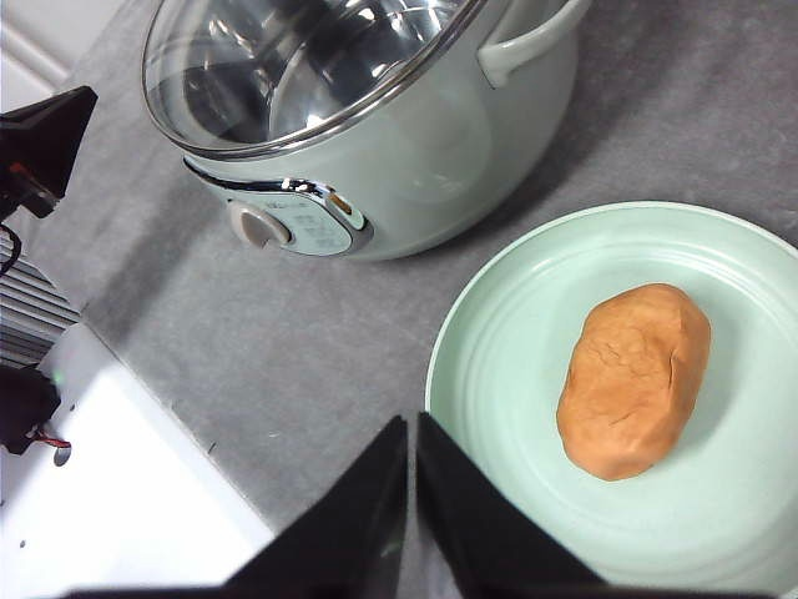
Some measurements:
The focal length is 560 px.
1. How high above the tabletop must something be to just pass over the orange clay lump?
Approximately 6.0 cm.
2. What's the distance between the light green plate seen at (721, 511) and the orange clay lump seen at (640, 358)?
Approximately 8.1 cm.
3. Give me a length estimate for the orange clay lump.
Approximately 8.9 cm.
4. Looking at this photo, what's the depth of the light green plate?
Approximately 24.8 cm.
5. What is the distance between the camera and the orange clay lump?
Approximately 23.4 cm.
